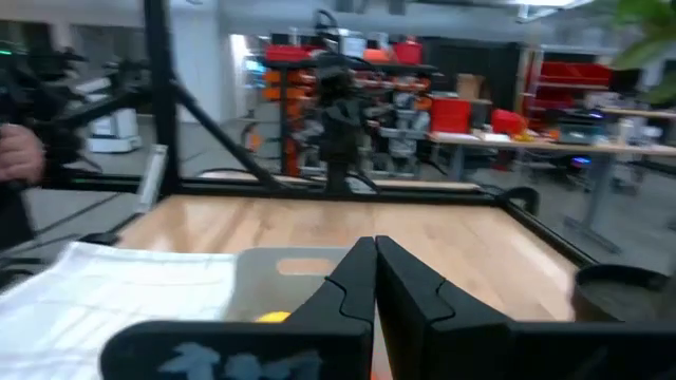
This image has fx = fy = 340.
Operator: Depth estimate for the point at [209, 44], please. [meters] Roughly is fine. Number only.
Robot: 4.4
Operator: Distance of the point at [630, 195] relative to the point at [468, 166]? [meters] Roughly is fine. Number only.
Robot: 1.7
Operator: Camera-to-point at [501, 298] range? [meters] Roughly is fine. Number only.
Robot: 0.4
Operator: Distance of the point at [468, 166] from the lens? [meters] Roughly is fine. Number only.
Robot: 3.2
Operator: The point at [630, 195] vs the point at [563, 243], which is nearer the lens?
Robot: point at [563, 243]
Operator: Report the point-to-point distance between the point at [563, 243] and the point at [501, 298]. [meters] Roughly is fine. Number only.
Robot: 0.2
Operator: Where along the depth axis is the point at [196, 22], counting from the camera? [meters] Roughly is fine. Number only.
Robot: 4.3
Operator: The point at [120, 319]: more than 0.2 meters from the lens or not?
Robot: Yep.
